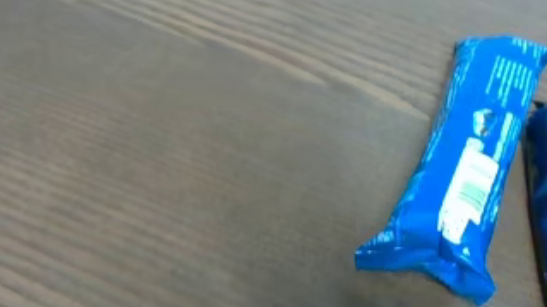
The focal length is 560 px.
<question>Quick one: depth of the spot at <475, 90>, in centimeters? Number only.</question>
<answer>26.5</answer>
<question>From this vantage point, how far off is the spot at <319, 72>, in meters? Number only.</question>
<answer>0.325</answer>
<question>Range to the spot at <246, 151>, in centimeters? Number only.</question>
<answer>28.3</answer>
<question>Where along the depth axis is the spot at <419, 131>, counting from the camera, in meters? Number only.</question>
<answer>0.299</answer>
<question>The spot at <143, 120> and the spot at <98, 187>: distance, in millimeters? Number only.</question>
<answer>45</answer>
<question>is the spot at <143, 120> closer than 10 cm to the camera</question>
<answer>no</answer>
